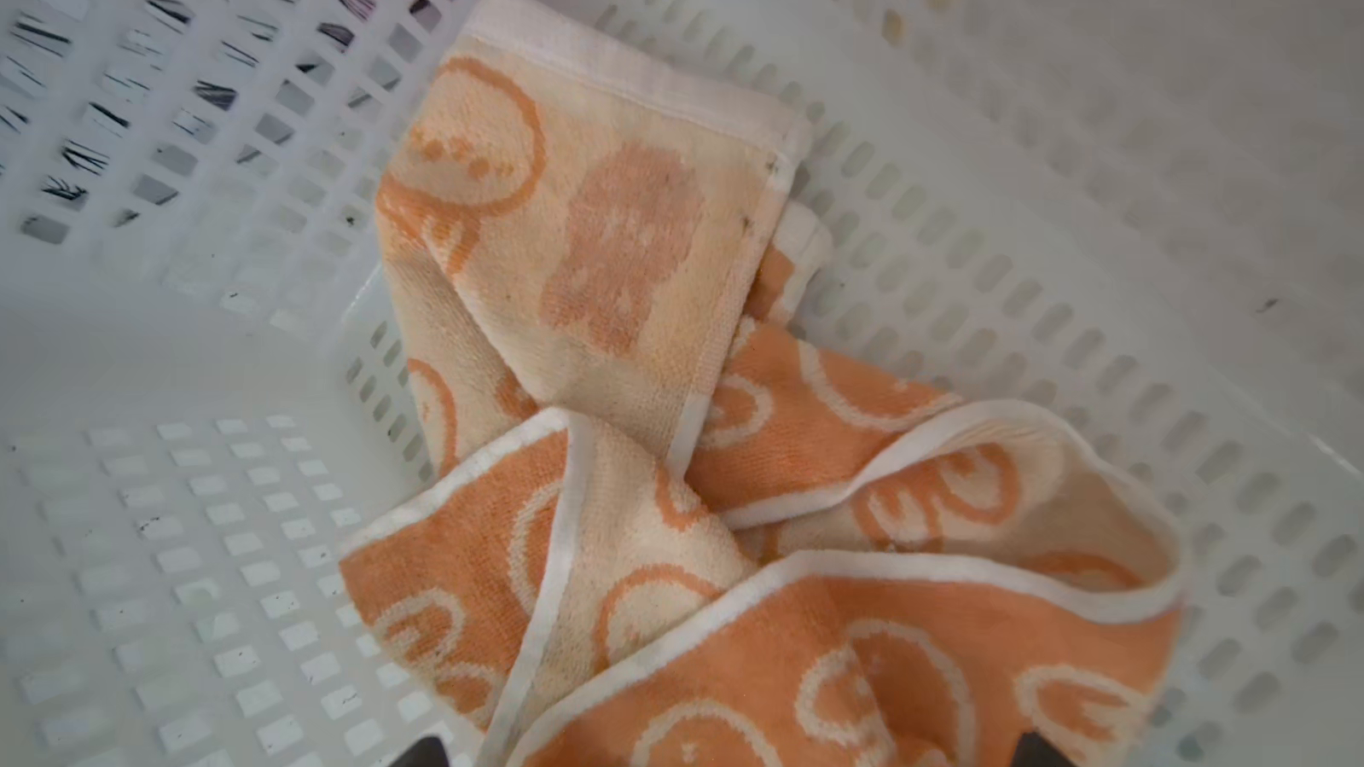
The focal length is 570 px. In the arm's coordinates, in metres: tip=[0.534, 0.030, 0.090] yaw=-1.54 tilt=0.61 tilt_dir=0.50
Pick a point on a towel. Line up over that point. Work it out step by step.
Towel: at (746, 576)
Where the gripper would land: (778, 680)
Gap right in the image ≈ -0.008 m
Gap up in the image ≈ 0.021 m
Image right, in the arm's axes = (cos(yaw), sin(yaw)) = (cos(-1.54), sin(-1.54)) = (0.031, -1.000)
Image up, in the arm's axes = (-sin(yaw), cos(yaw)) = (1.000, 0.031)
Move = gap right × image right + gap up × image up = -0.008 × (0.031, -1.000) + 0.021 × (1.000, 0.031) = (0.021, 0.009) m
Target = tip + move = (0.534, 0.030) + (0.021, 0.009) = (0.555, 0.039) m
Distance to move = √(0.021² + 0.009²) = 0.023 m
Already lined up (within 0.02 m)? 0.023 ≥ 0.02, so no
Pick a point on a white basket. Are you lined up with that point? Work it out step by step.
White basket: at (1184, 171)
Where the gripper would land: (778, 680)
Gap right in the image ≈ 0.085 m
Gap up in the image ≈ 0.101 m
Image right, in the arm's axes = (cos(yaw), sin(yaw)) = (cos(-1.54), sin(-1.54)) = (0.031, -1.000)
Image up, in the arm's axes = (-sin(yaw), cos(yaw)) = (1.000, 0.031)
Move = gap right × image right + gap up × image up = 0.085 × (0.031, -1.000) + 0.101 × (1.000, 0.031) = (0.104, -0.082) m
Target = tip + move = (0.534, 0.030) + (0.104, -0.082) = (0.638, -0.052) m
Distance to move = √(0.104² + (-0.082)²) = 0.132 m
Lined up (within 0.02 m)? 0.132 ≥ 0.02, so no
